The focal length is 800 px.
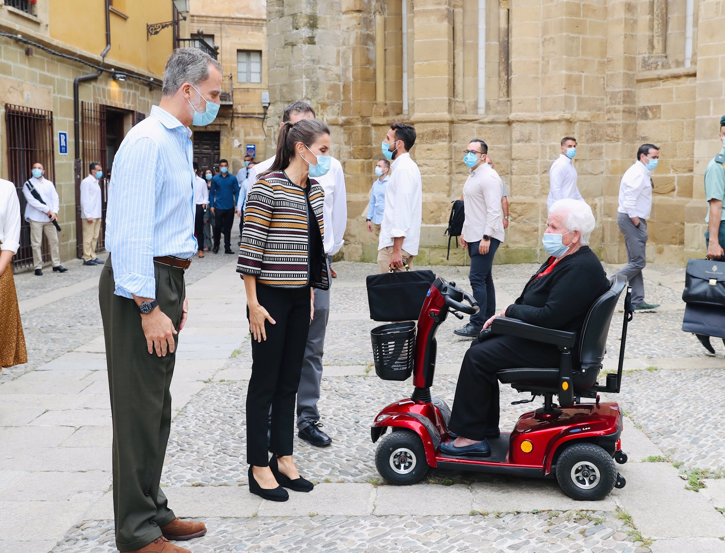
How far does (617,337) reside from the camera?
7.88 m

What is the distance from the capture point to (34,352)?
304 inches

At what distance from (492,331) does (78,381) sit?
3900 millimetres

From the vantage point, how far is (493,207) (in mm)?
8016

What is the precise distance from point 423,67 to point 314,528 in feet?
36.6

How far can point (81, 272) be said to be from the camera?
14516 millimetres

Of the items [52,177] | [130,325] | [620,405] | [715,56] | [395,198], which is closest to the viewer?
[130,325]

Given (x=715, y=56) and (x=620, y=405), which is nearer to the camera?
(x=620, y=405)

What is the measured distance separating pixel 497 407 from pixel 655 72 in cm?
1063

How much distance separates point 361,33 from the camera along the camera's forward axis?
48.4 ft

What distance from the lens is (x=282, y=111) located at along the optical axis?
15.0 meters

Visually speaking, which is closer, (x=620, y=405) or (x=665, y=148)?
(x=620, y=405)

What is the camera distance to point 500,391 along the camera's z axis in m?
6.13

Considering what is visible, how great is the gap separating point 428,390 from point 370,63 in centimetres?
1166

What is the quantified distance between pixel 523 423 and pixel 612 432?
452 mm

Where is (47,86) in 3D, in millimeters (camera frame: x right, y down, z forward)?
(-6020, -3620, 15359)

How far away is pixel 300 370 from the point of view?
4.18 meters

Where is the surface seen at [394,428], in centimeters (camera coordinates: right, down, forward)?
(17, 80, 423)

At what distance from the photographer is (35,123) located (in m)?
15.2

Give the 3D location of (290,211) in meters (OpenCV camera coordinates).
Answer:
(-0.36, -0.32, 3.97)

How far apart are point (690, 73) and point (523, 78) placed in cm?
263

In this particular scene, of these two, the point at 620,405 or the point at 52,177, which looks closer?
the point at 620,405

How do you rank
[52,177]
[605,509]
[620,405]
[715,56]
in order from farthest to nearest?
[52,177] > [715,56] > [620,405] > [605,509]
